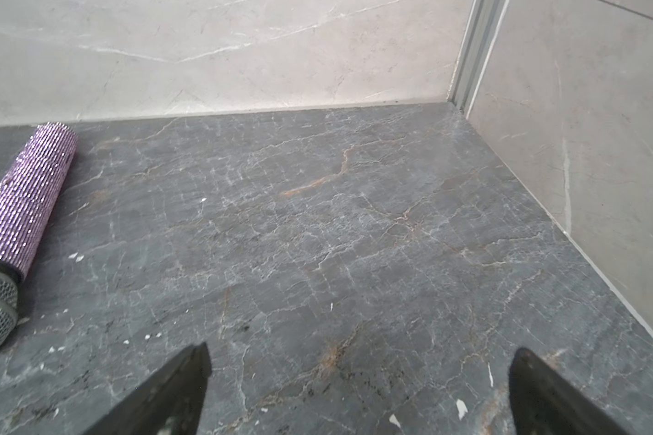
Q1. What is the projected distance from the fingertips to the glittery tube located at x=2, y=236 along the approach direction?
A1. ~13.1 cm

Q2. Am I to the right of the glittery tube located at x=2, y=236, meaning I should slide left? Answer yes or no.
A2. yes

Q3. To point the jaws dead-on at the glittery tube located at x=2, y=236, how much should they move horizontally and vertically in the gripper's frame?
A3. 26.4 cm left, 4.9 cm down

